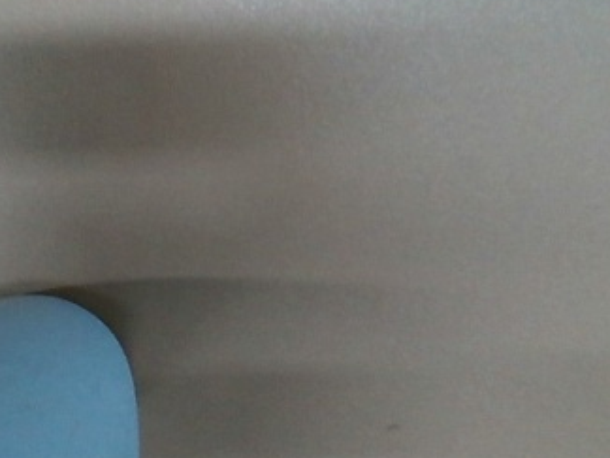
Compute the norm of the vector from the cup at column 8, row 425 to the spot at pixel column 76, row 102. 10 cm
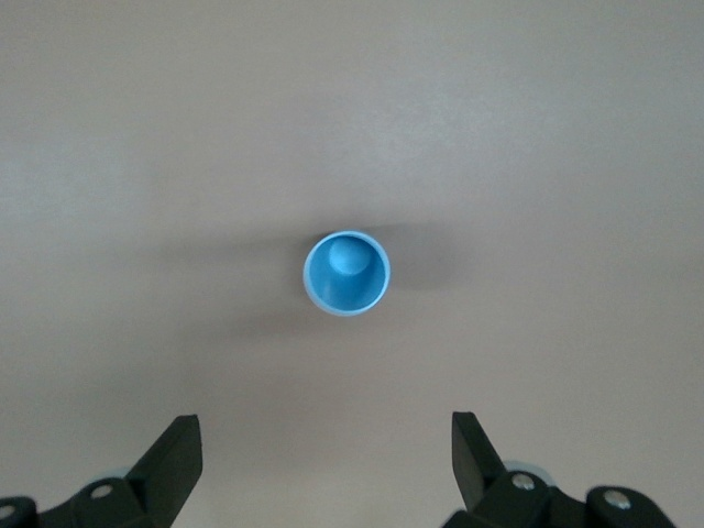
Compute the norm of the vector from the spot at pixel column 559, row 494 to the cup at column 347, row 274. 40 cm
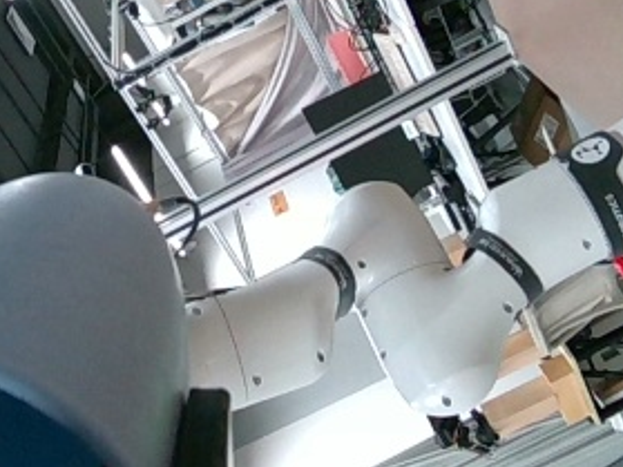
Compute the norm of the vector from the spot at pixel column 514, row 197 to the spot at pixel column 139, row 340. 76 cm
